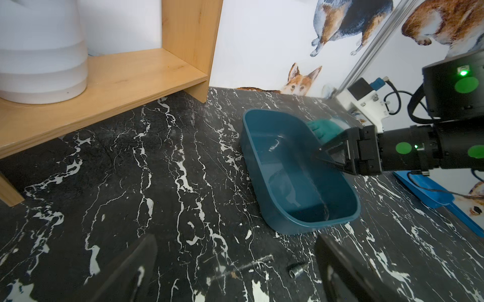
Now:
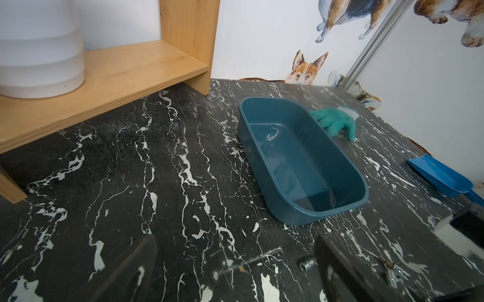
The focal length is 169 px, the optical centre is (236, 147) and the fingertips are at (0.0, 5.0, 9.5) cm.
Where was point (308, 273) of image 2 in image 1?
[297, 280]
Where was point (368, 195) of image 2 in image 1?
[359, 209]
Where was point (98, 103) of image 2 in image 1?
[99, 110]
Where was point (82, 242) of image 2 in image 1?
[78, 246]
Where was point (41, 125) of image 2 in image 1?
[43, 131]
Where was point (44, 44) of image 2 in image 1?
[51, 55]
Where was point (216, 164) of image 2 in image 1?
[212, 172]
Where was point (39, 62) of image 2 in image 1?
[44, 71]
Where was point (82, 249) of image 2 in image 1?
[78, 253]
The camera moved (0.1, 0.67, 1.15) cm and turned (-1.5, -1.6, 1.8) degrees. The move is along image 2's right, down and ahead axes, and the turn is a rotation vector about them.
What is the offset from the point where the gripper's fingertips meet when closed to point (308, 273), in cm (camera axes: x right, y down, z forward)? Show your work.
In image 1: (297, 280)
Lens distortion: small
Corrected for the turn = (297, 280) rotated by (1.5, 1.6, -1.8) degrees = (305, 272)
Parallax in x = 305 - 308 = -3 px, too small to triangulate
Depth ≈ 22.0 cm
Right of the camera ≈ 9.4 cm
Down from the camera ≈ 15.5 cm
Offset = (right, down, depth) - fingertips = (9.4, 15.5, 22.0) - (0.0, 5.0, 9.5) = (9.4, 10.5, 12.5) cm
Between the fingers? no
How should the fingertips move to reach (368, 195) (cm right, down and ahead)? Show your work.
In image 1: (359, 209)
Lens distortion: small
Corrected for the turn = (359, 209) rotated by (1.5, 1.6, -1.8) degrees = (367, 201)
Parallax in y = 201 - 195 = 6 px, too small to triangulate
Depth ≈ 24.4 cm
Right of the camera ≈ 19.0 cm
Down from the camera ≈ 6.6 cm
Offset = (right, down, depth) - fingertips = (19.0, 6.6, 24.4) - (0.0, 5.0, 9.5) = (19.0, 1.6, 14.9) cm
Between the fingers? no
